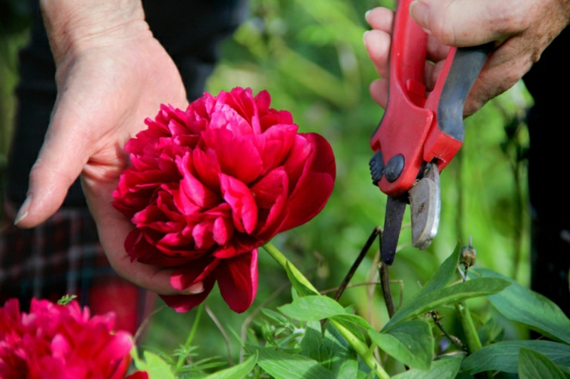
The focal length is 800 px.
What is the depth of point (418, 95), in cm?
48.7
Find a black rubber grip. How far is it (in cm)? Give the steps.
Location: (460, 87)
Edge pixels: (444, 132), (474, 46)
Apparent size = √((474 − 444)² + (132 − 46)²) = 91 px
Physical size ≈ 4.9 cm
Depth = focal length × physical size / apparent size = 800 × 4.9 / 91 = 43.1 cm
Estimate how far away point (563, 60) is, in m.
0.52
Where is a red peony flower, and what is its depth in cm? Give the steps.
Location: (220, 190)
Edge pixels: (147, 263), (291, 120)
Apparent size = √((291 − 147)² + (263 − 120)²) = 203 px
Physical size ≈ 10.1 cm
Depth = focal length × physical size / apparent size = 800 × 10.1 / 203 = 39.8 cm
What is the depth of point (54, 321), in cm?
32.8
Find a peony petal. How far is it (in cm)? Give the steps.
Location: (311, 184)
Edge pixels: (293, 227), (327, 142)
Apparent size = √((327 − 293)² + (227 − 142)²) = 92 px
Physical size ≈ 4.6 cm
Depth = focal length × physical size / apparent size = 800 × 4.6 / 92 = 40.0 cm
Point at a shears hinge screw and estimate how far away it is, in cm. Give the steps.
Location: (377, 167)
Edge pixels: (375, 184), (378, 150)
Apparent size = √((378 − 375)² + (184 − 150)²) = 34 px
Physical size ≈ 2.0 cm
Depth = focal length × physical size / apparent size = 800 × 2.0 / 34 = 47.1 cm
